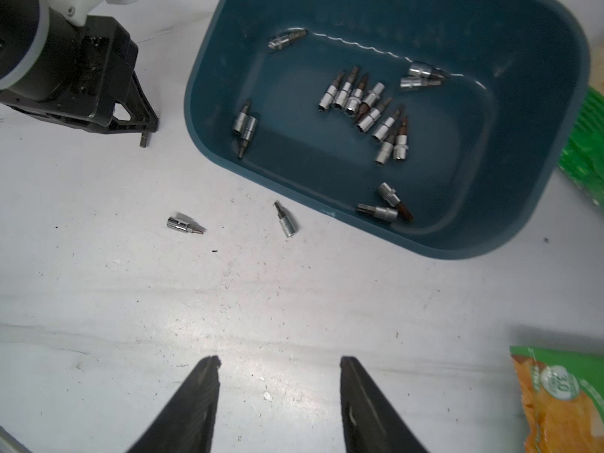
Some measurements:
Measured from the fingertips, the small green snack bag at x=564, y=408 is 22 centimeters away.
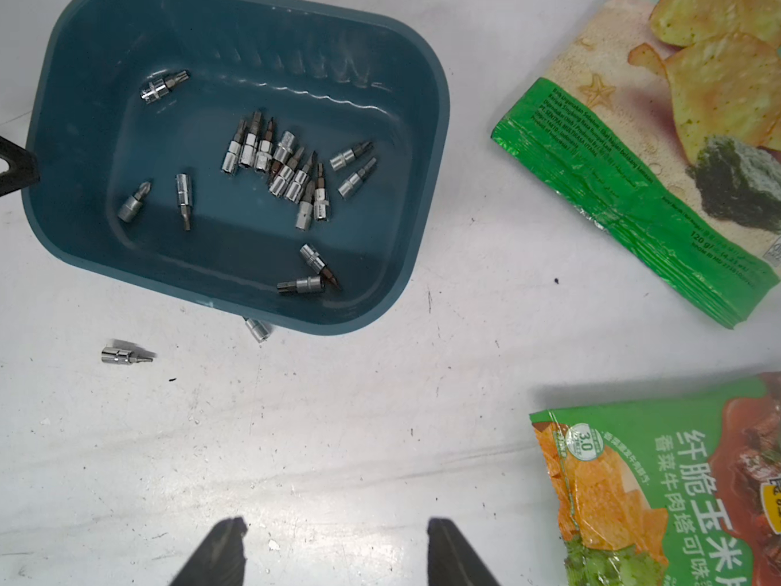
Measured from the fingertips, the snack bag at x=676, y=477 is 24 centimeters away.
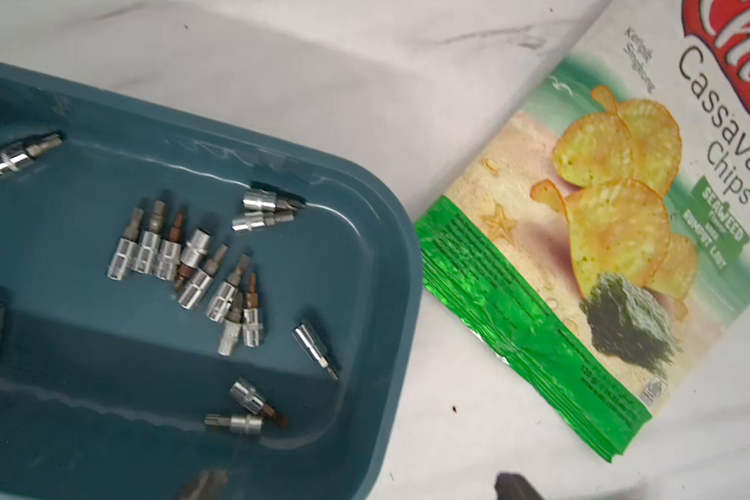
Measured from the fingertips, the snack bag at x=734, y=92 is 30 centimeters away.
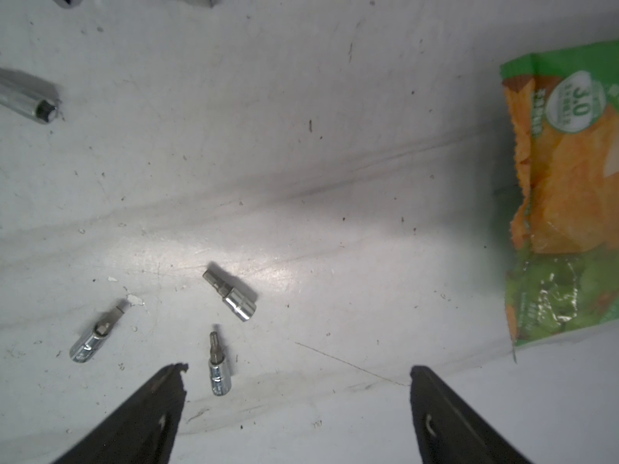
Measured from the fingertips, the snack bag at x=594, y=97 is 15 centimeters away.
